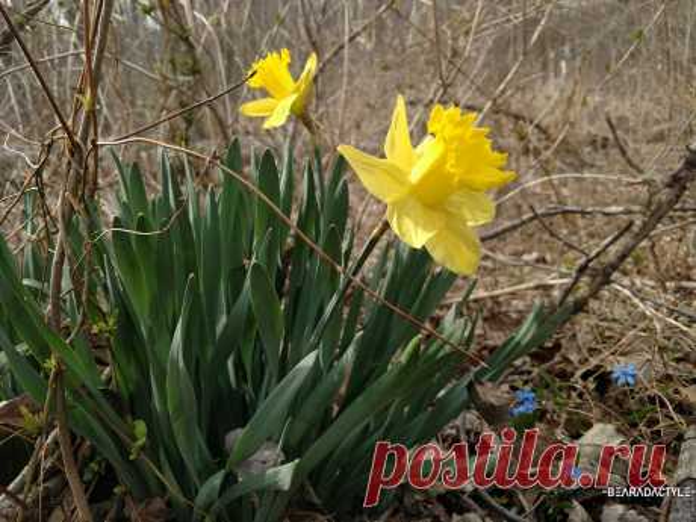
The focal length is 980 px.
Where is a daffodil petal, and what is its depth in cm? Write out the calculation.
Location: (400, 138)
Edges: (398, 96), (404, 170)
Size in the image = √((404 - 398)² + (170 - 96)²) = 74 px
Actual size ≈ 3.7 cm
Depth = focal length × actual size / size in the image = 980 × 3.7 / 74 = 49.0 cm
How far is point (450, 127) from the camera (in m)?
0.468
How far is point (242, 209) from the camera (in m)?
0.559
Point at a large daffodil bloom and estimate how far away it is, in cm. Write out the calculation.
Location: (436, 183)
Edges: (397, 99), (475, 270)
Size in the image = √((475 - 397)² + (270 - 99)²) = 188 px
Actual size ≈ 9.1 cm
Depth = focal length × actual size / size in the image = 980 × 9.1 / 188 = 47.4 cm
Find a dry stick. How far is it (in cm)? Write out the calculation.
Location: (301, 235)
Edges: (102, 141), (483, 365)
Size in the image = √((483 - 102)² + (365 - 141)²) = 442 px
Actual size ≈ 20.3 cm
Depth = focal length × actual size / size in the image = 980 × 20.3 / 442 = 45.0 cm
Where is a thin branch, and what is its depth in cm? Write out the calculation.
Location: (183, 111)
Edges: (109, 141), (254, 73)
Size in the image = √((254 - 109)² + (141 - 73)²) = 160 px
Actual size ≈ 7.9 cm
Depth = focal length × actual size / size in the image = 980 × 7.9 / 160 = 48.4 cm
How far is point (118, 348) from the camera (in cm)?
51.5
